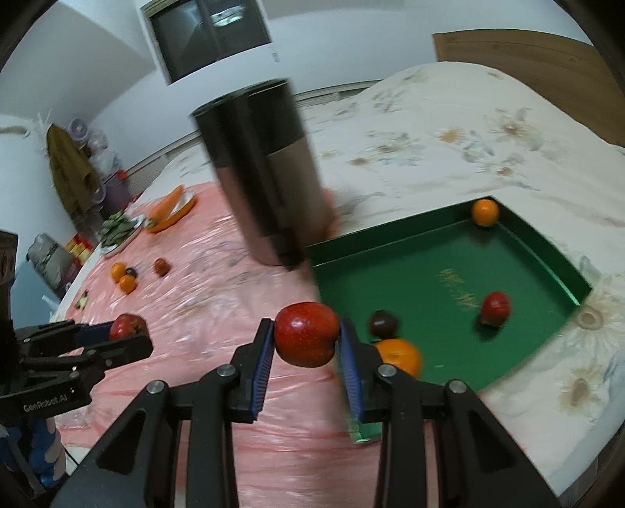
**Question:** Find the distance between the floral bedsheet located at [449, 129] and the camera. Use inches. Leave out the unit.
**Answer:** 19.1

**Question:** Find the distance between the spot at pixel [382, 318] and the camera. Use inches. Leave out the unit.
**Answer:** 7.6

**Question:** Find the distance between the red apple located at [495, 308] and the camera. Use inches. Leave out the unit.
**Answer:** 6.3

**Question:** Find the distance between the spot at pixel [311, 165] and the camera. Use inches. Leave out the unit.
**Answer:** 11.3

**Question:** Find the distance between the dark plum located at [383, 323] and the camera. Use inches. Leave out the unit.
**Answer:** 7.5

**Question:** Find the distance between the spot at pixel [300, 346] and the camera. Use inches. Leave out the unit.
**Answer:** 4.0

